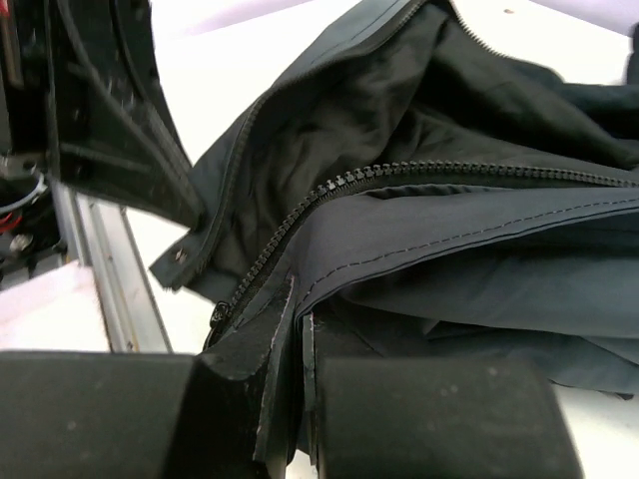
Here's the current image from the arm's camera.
Measured from the camera, the farther of the surface at (372, 40) and the surface at (451, 48) is the surface at (451, 48).
The estimated depth of the surface at (80, 420) from the camera is 3 cm.
Between the surface at (75, 61) and the surface at (478, 404), the lens is nearest to the surface at (478, 404).
In this image, the depth of the surface at (186, 239) is roughly 21 cm.
Measured in 3D, the distance from the surface at (372, 40) to the surface at (80, 420) is 25 cm.
The camera sees the surface at (487, 461) at a depth of 3 cm.
Straight-line distance, the surface at (186, 239) to the surface at (451, 48): 23 cm.
A straight line from the surface at (75, 61) to the surface at (487, 461) would be 22 cm long.
